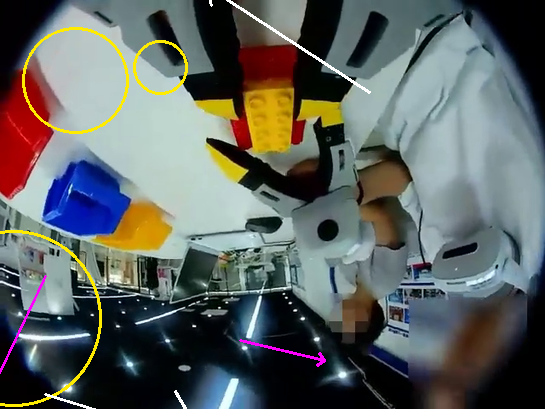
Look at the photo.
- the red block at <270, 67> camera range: 8.2 cm
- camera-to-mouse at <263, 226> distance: 46.4 cm
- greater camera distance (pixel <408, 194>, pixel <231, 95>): Pixel <408, 194>
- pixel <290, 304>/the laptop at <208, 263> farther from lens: Pixel <290, 304>
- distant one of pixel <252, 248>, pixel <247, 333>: Pixel <247, 333>
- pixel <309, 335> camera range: 326.2 cm
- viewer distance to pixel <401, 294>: 127.1 cm
